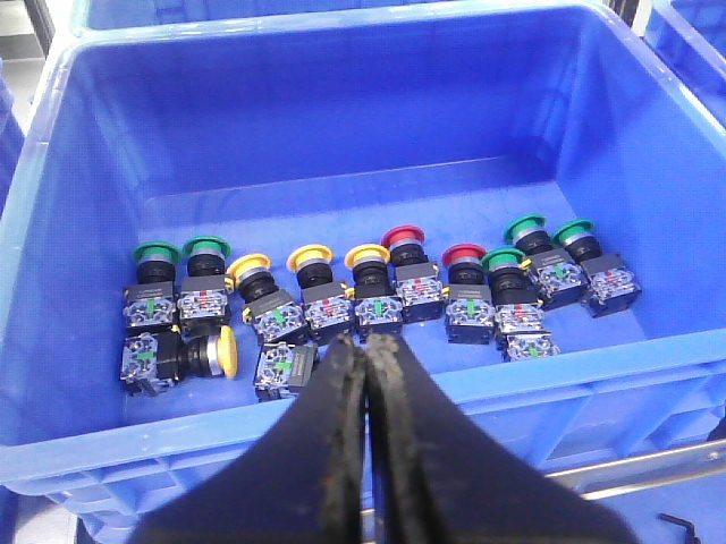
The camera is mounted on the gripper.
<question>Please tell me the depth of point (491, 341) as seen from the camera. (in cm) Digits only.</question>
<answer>43.6</answer>
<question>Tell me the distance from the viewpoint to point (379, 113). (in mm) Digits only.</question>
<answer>499</answer>
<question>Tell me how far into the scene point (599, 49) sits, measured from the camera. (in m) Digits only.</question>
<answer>0.454</answer>
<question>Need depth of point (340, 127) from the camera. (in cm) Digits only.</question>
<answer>50.2</answer>
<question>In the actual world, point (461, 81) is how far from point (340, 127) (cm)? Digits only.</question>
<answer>11.3</answer>
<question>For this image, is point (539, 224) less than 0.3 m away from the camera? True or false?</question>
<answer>false</answer>
